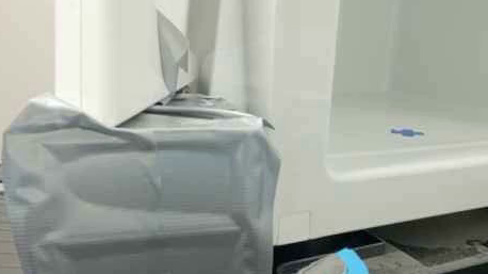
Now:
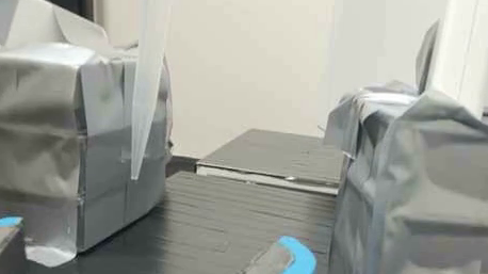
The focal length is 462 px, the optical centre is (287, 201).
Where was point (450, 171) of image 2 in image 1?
[97, 184]
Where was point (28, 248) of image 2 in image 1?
out of view
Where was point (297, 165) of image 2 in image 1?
hidden
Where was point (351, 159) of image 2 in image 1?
hidden
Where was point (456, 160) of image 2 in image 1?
[101, 172]
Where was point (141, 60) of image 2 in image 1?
out of view
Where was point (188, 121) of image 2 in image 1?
hidden
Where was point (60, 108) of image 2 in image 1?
out of view
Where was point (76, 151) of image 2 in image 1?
out of view
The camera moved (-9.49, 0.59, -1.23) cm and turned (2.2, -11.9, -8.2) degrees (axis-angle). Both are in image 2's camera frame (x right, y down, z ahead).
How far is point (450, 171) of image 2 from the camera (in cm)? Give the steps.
In image 1: (97, 184)
Lens distortion: small
With the camera's turn undone = (97, 184) rotated by (-2.2, 11.9, 8.2) degrees = (204, 184)
Disparity in x = 204 - 450 = -246 px
Pixels from centre = 204 - 287 = -83 px
Depth = (focal length × move right - pixels from centre × move ahead) / disparity = (462 × (-9.49) - (-83) × (-1.23)) / (-246) = (-4384.38 - 102.09) / (-246) = -4486.47 / (-246) = 18.2 cm
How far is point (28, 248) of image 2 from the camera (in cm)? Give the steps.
In image 1: out of view, so can't triangulate
Estimated depth ≈ 28.7 cm
